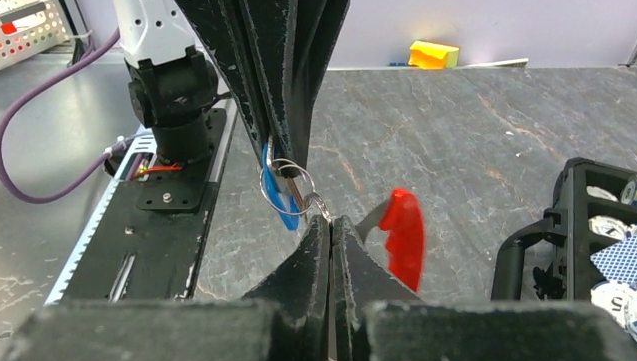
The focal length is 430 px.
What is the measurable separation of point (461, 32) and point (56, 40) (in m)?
0.73

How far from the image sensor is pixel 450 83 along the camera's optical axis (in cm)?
68.4

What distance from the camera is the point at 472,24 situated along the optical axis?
75.1 cm

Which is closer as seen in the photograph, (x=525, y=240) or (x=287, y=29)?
(x=287, y=29)

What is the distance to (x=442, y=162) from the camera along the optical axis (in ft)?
1.77

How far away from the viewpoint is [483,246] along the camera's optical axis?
1.448ft

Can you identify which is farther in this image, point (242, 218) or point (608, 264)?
point (242, 218)

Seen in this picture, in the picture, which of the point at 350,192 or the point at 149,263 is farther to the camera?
the point at 350,192

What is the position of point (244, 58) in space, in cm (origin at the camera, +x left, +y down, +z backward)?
(2.4, -4.0, -14.0)

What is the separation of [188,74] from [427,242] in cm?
30.3

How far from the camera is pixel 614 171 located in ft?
1.43

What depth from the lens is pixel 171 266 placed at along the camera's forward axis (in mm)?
434

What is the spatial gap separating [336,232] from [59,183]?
51.1cm

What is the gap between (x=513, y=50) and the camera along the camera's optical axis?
2.566ft

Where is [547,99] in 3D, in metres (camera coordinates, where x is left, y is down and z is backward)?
(-0.353, -0.125, -0.646)

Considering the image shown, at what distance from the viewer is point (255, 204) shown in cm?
49.6

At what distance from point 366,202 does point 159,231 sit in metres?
0.23

